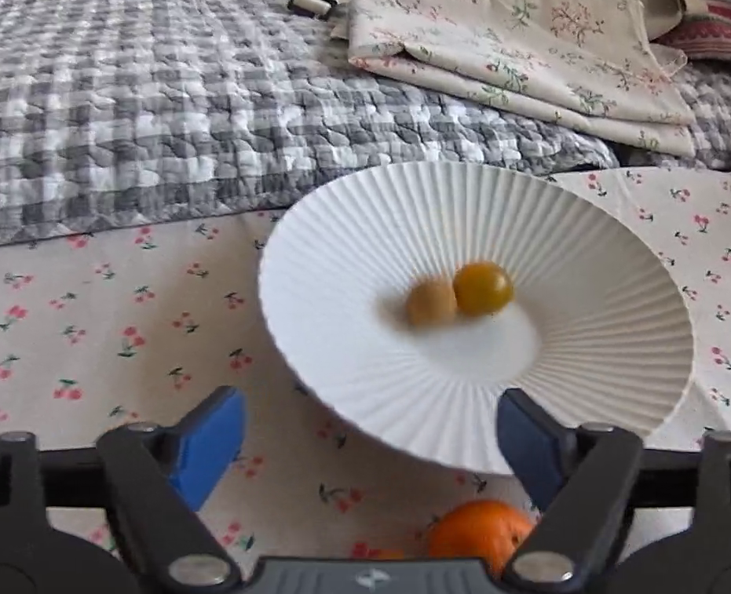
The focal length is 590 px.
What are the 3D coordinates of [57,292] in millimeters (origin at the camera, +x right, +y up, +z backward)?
(-173, 1, -298)

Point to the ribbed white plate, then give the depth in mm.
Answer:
[605,274], 307 mm

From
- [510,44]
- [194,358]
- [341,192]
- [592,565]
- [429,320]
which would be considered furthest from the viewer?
[510,44]

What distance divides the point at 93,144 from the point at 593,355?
1.037 ft

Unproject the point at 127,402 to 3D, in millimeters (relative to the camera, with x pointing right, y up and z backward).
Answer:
(-109, -50, -252)

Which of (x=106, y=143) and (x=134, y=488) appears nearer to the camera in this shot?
(x=134, y=488)

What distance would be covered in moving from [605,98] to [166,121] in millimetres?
347

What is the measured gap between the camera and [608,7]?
512mm

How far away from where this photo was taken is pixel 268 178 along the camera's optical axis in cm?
35.6

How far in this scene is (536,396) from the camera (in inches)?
10.22

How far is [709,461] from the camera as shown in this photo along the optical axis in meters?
0.080

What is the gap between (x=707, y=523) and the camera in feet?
0.209

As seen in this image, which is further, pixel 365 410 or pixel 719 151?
pixel 719 151

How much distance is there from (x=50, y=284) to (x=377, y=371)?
0.636 feet

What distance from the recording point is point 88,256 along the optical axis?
31.8 centimetres

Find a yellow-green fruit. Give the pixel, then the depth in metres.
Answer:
(482,289), 0.293 metres

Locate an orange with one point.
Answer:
(476, 533)

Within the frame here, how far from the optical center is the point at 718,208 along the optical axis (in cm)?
39.4

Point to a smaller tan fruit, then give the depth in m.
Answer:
[431, 301], 0.297 m

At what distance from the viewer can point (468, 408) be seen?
9.85 inches

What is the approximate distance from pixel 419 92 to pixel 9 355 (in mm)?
324
